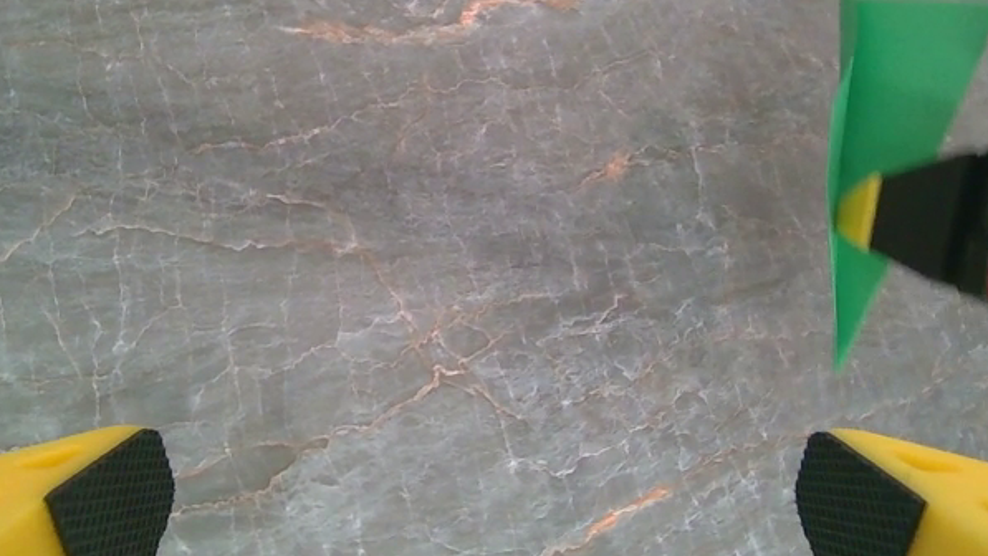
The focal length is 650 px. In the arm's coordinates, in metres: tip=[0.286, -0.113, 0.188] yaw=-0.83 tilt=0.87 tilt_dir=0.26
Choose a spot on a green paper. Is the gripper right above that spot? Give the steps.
Green paper: at (911, 50)
Spot straight below the gripper: (262, 432)
Error right in the image ≈ 0.268 m
Error up in the image ≈ 0.172 m
Image right, in the arm's axes = (cos(yaw), sin(yaw)) = (cos(-0.83), sin(-0.83)) = (0.675, -0.738)
Image up, in the arm's axes = (-sin(yaw), cos(yaw)) = (0.738, 0.675)
Move = error right × image right + error up × image up = 0.268 × (0.675, -0.738) + 0.172 × (0.738, 0.675) = (0.308, -0.082) m
Target = tip + move = (0.286, -0.113) + (0.308, -0.082) = (0.594, -0.195) m
Length of the move = √(0.308² + (-0.082)²) = 0.319 m
Lined up (within 0.02 m)? 0.319 ≥ 0.02, so no
